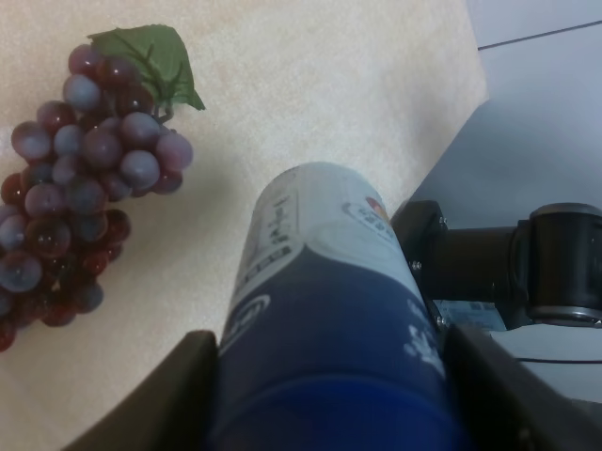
3D distance between the spot at pixel (401, 140) and the spot at pixel (295, 234)	19 in.
the spot at pixel (295, 234) or the spot at pixel (89, 67) nearer camera	The spot at pixel (295, 234).
which nearer the spot at pixel (401, 140) or the spot at pixel (176, 158)	The spot at pixel (176, 158).
